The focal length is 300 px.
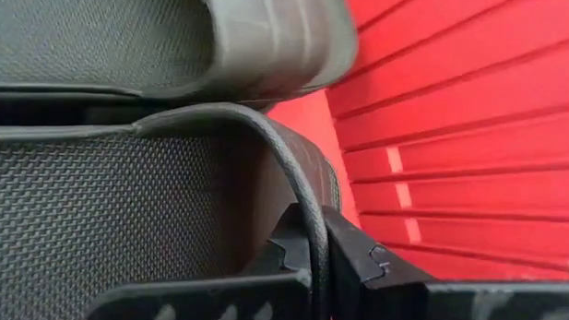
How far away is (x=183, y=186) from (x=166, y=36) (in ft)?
0.253

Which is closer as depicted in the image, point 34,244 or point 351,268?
point 351,268

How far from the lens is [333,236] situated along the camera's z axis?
3.10 inches

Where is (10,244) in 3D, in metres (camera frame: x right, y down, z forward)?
(-0.095, 0.029, 0.103)

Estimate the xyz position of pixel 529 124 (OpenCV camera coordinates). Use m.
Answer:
(0.141, -0.020, 0.168)

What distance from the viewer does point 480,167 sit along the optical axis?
0.192 m

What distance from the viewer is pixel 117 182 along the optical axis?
120mm

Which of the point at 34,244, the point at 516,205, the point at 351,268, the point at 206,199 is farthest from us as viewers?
the point at 516,205

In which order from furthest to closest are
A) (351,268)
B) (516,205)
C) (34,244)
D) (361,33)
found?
(361,33) → (516,205) → (34,244) → (351,268)

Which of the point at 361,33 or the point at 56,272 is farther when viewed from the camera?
the point at 361,33

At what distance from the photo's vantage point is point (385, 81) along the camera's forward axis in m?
0.233

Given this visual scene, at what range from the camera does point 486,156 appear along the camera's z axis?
0.189 meters

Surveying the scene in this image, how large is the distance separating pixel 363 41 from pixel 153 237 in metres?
0.210

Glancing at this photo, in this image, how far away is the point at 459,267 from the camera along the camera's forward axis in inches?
8.43

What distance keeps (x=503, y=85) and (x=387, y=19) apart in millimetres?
92

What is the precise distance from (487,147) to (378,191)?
92 mm

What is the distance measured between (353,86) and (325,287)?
211mm

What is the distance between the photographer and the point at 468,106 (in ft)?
0.628

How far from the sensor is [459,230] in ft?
0.692

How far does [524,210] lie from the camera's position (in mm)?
178

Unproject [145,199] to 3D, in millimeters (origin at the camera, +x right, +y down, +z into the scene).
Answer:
(-58, 17, 125)

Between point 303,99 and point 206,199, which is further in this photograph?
point 303,99

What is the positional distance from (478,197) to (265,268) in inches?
7.52
